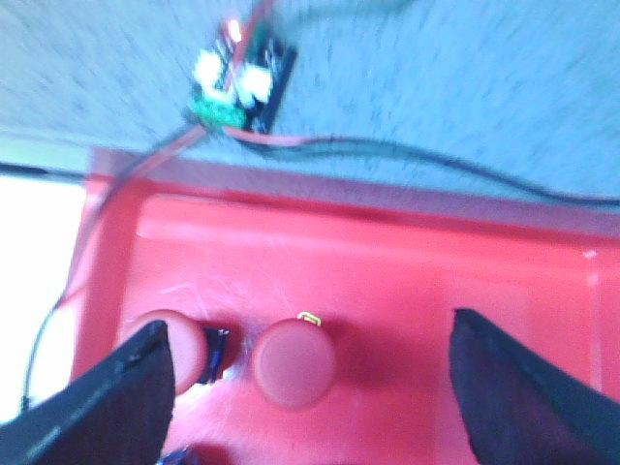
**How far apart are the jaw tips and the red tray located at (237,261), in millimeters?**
~175 mm

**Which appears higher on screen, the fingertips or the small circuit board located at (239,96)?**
the small circuit board located at (239,96)

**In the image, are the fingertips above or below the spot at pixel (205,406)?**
above

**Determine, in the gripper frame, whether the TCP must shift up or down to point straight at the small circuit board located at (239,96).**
up

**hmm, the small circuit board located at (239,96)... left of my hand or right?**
left

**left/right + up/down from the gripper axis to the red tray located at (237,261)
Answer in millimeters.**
46 mm left, 52 mm down

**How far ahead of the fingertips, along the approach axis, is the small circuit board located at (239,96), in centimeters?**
~10.1 cm

